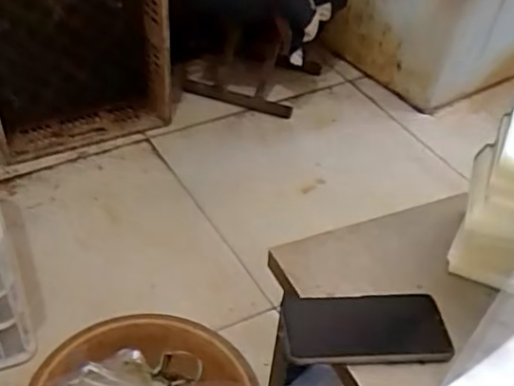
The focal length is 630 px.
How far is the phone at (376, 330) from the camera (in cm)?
60.3
